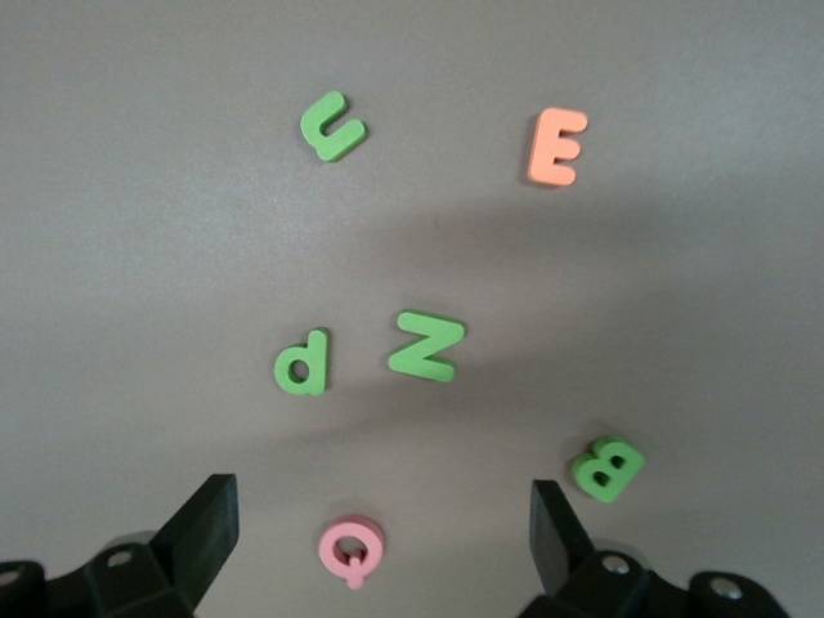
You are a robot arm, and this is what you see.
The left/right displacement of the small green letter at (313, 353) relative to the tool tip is 0.038 m to the left.
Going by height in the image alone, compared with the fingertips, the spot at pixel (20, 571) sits lower.
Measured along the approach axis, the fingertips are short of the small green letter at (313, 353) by 0.076 m.
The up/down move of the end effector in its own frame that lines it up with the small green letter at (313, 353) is 0.037 m up.
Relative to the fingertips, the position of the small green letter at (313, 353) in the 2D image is higher.
